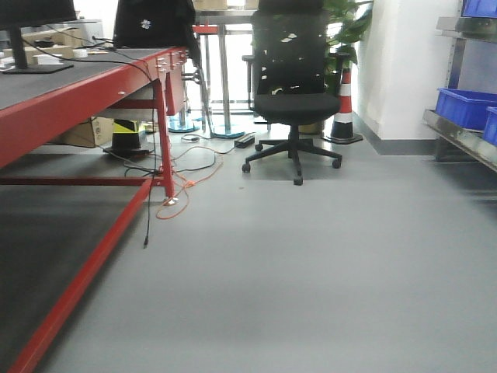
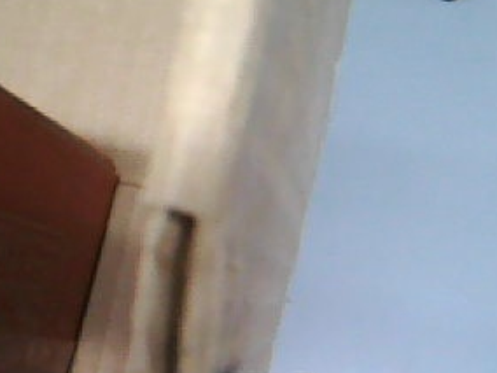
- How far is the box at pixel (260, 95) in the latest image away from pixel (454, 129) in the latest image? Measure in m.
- about 1.165 m
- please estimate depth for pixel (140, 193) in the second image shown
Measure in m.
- about 0.276 m
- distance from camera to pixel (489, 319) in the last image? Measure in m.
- about 1.157 m
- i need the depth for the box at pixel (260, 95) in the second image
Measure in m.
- about 0.112 m
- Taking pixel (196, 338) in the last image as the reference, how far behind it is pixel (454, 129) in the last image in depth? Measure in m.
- about 1.147 m
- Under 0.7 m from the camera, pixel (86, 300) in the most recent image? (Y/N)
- Y
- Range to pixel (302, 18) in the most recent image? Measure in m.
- about 0.143 m
